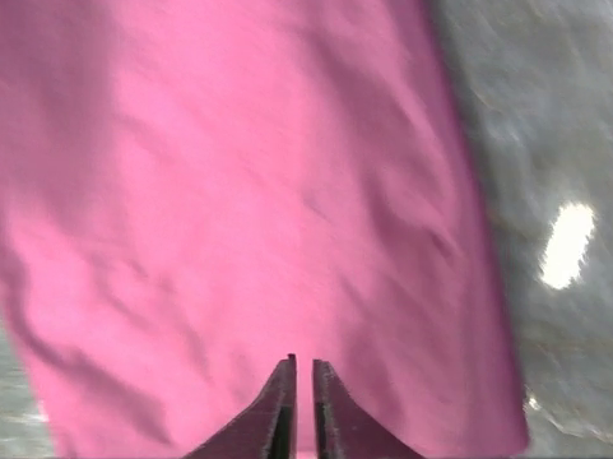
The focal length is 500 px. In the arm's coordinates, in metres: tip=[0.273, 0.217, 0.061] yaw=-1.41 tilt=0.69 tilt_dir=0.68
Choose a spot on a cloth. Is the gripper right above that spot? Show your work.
Cloth: pixel (195, 189)
Spot straight below the gripper: (350, 325)
Offset right in the image ≈ -0.064 m
Offset up in the image ≈ 0.050 m
Image right, in the arm's axes = (cos(yaw), sin(yaw)) = (cos(-1.41), sin(-1.41)) = (0.160, -0.987)
Image up, in the arm's axes = (-sin(yaw), cos(yaw)) = (0.987, 0.160)
Move = offset right × image right + offset up × image up = -0.064 × (0.160, -0.987) + 0.050 × (0.987, 0.160) = (0.039, 0.071) m
Goal = tip + move = (0.273, 0.217) + (0.039, 0.071) = (0.312, 0.288) m
Length of the move = √(0.039² + 0.071²) = 0.081 m
Lined up (within 0.02 m)? 0.081 ≥ 0.02, so no
